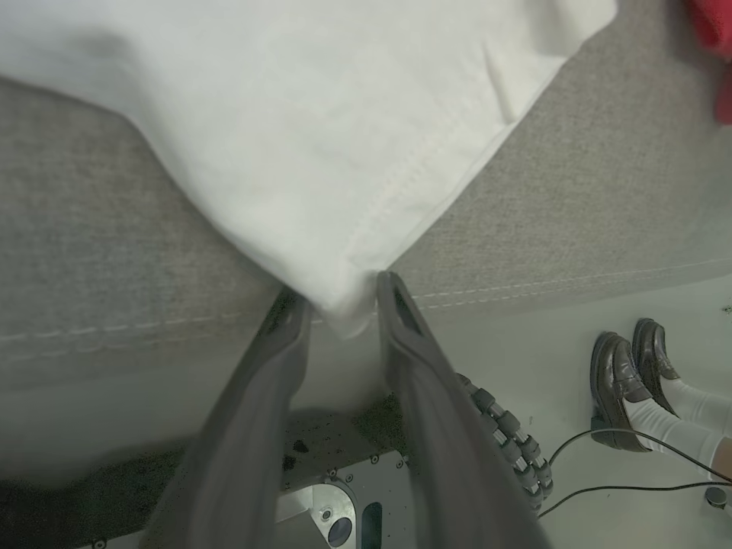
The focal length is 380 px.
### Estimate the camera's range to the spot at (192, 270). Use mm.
84 millimeters

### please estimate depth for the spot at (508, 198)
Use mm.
128 millimeters

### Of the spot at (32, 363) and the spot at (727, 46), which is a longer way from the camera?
the spot at (727, 46)

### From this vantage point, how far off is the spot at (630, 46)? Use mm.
133 millimeters

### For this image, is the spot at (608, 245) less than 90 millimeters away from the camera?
no

